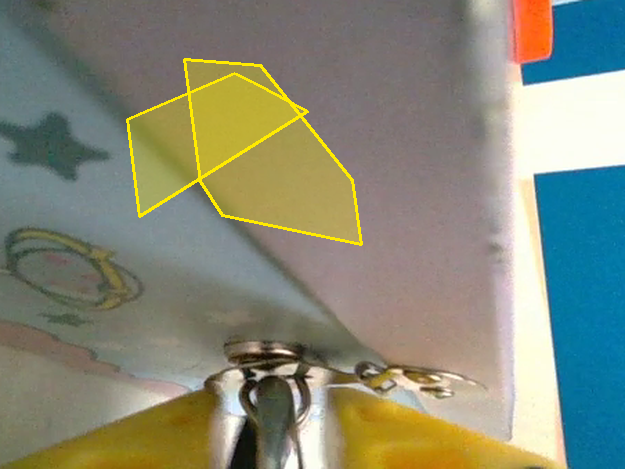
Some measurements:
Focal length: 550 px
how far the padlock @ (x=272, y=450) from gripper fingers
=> 1.0 inches
